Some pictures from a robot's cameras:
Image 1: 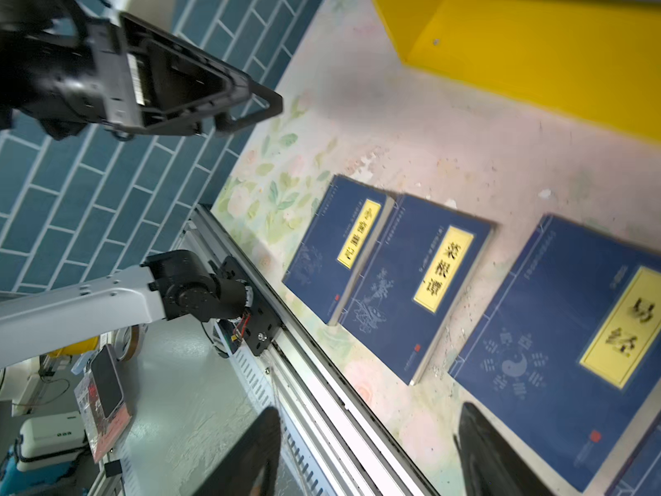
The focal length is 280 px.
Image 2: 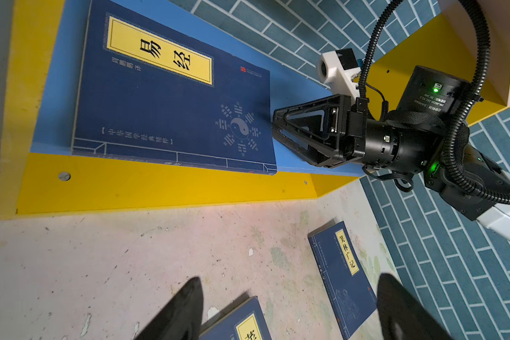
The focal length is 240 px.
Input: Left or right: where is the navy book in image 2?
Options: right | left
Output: left
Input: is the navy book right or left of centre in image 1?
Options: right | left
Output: right
